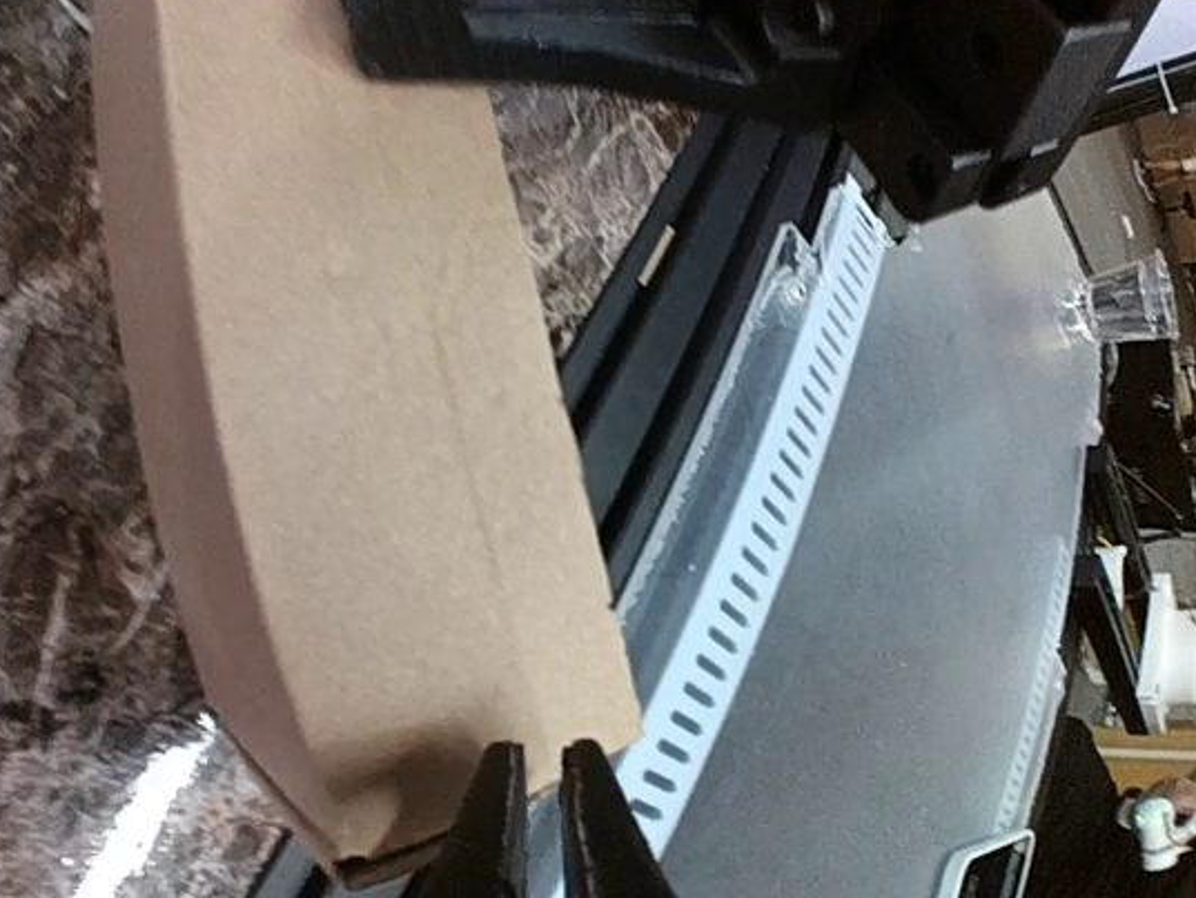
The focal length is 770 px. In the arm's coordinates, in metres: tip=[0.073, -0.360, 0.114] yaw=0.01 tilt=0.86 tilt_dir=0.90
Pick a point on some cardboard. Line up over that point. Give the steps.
Cardboard: pixel (359, 442)
Spot straight below the gripper: (307, 661)
Error right in the picture ≈ -0.023 m (measured parallel to the ground, though from here the point appears right of the landing spot)
Error up in the picture ≈ 0.045 m
Picture right, in the arm's axes = (cos(yaw), sin(yaw)) = (cos(0.01), sin(0.01)) = (1.000, 0.010)
Picture up, in the arm's axes = (-sin(yaw), cos(yaw)) = (-0.010, 1.000)
Move = error right · picture right + error up · picture up = -0.023 · (1.000, 0.010) + 0.045 · (-0.010, 1.000) = (-0.023, 0.045) m
Target = tip + move = (0.073, -0.360) + (-0.023, 0.045) = (0.050, -0.315) m
Distance to move = √((-0.023)² + 0.045²) = 0.051 m
Lined up to begin with (within 0.02 m)? 0.051 ≥ 0.02, so no
